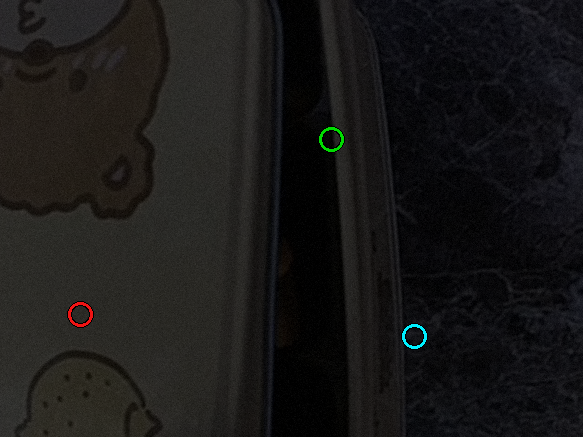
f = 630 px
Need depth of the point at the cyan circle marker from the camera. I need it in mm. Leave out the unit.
157
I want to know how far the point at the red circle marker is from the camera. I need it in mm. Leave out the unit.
110
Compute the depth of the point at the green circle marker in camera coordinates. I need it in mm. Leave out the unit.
108
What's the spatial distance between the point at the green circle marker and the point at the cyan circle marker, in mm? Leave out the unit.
70
